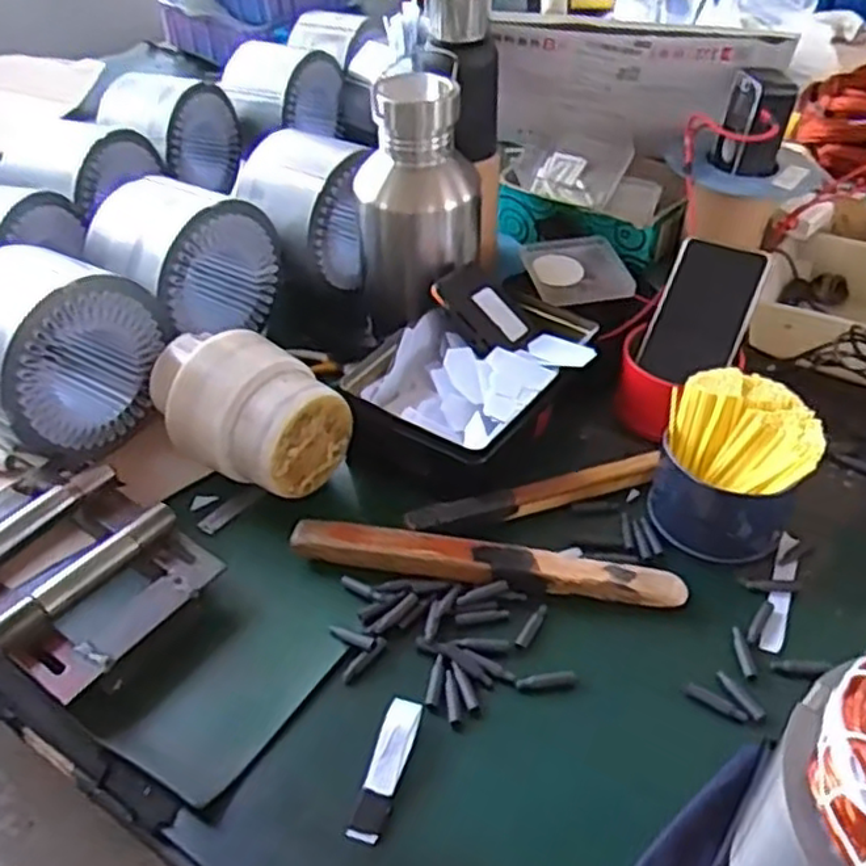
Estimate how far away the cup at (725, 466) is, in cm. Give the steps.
Edges: (764, 377), (702, 560)
Physical size ≈ 14.2 cm
Size in the image = √((764 − 702)² + (560 − 377)²) = 193 px
Focal length ≈ 810 px
Distance = focal length × physical size ÷ size in the image = 810 × 14.2 ÷ 193 = 59.6 cm
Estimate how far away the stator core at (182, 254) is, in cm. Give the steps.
Edges: (83, 254), (280, 254)
Physical size ≈ 18.9 cm
Size in the image = 280 − 83 = 197 px
Distance = focal length × physical size ÷ size in the image = 810 × 18.9 ÷ 197 = 77.7 cm
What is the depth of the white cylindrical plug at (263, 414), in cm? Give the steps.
Edges: (160, 353), (338, 468)
Physical size ≈ 16.6 cm
Size in the image = √((338 − 160)² + (468 − 353)²) = 212 px
Distance = focal length × physical size ÷ size in the image = 810 × 16.6 ÷ 212 = 63.4 cm
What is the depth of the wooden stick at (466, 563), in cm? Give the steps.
Edges: (290, 536), (688, 593)
Physical size ≈ 28.6 cm
Size in the image = √((688 − 290)² + (593 − 536)²) = 402 px
Distance = focal length × physical size ÷ size in the image = 810 × 28.6 ÷ 402 = 57.6 cm
